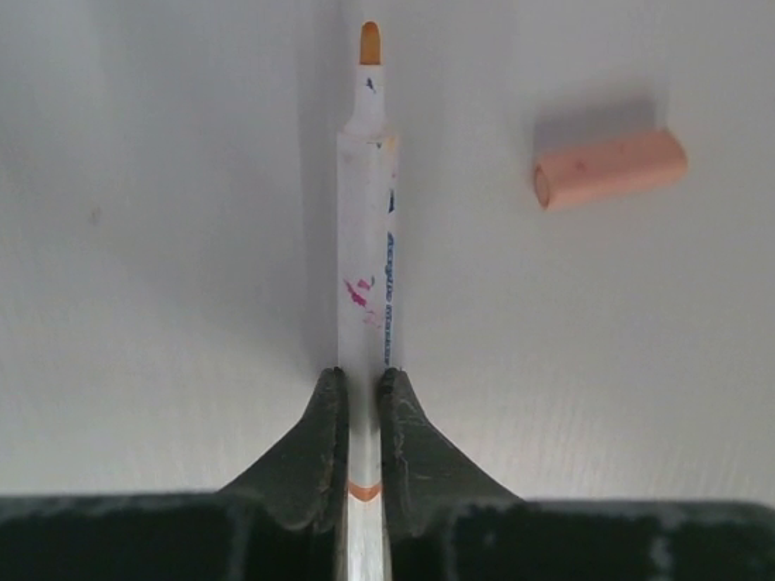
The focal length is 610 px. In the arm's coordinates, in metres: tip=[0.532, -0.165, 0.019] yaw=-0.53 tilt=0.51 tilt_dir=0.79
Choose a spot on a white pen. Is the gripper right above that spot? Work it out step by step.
White pen: pixel (365, 136)
Where the gripper would land: (367, 374)
Offset right in the image ≈ -0.001 m
Offset up in the image ≈ 0.059 m
Image right, in the arm's axes = (cos(yaw), sin(yaw)) = (cos(-0.53), sin(-0.53)) = (0.863, -0.506)
Image up, in the arm's axes = (-sin(yaw), cos(yaw)) = (0.506, 0.863)
Move = offset right × image right + offset up × image up = -0.001 × (0.863, -0.506) + 0.059 × (0.506, 0.863) = (0.029, 0.051) m
Goal = tip + move = (0.532, -0.165) + (0.029, 0.051) = (0.561, -0.114) m
Distance to move = √(0.029² + 0.051²) = 0.059 m
Lined up (within 0.02 m)? 0.059 ≥ 0.02, so no
